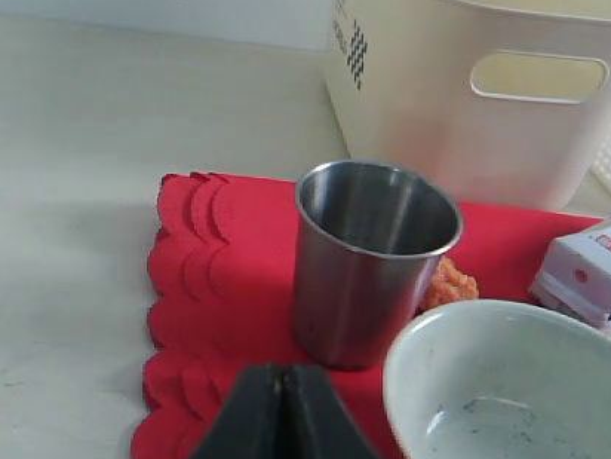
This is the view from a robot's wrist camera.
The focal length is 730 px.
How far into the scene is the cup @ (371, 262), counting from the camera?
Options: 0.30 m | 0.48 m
0.30 m
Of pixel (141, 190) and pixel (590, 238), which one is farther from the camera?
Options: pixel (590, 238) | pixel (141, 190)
pixel (141, 190)
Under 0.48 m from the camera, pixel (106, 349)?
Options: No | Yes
Yes
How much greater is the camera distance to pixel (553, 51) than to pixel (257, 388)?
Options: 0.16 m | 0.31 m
0.31 m
